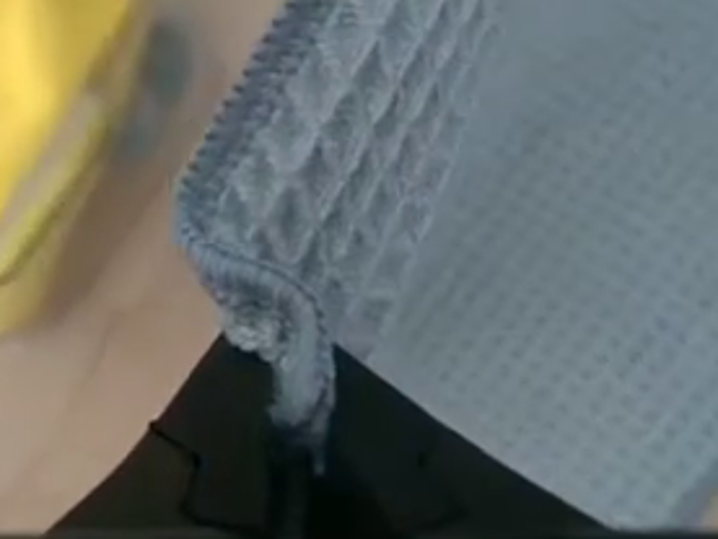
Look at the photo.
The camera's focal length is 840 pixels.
Which is the far one, the point at (530, 291) or the point at (6, 149)? The point at (530, 291).
Tell me the distance from the viewpoint to the point at (234, 32). No need to be exact. 31 centimeters.
How far from the camera would you say the point at (63, 60) is? No need to be exact. 25 centimeters.
Let me know the depth of the point at (156, 141). No need to be exact. 31 centimeters.
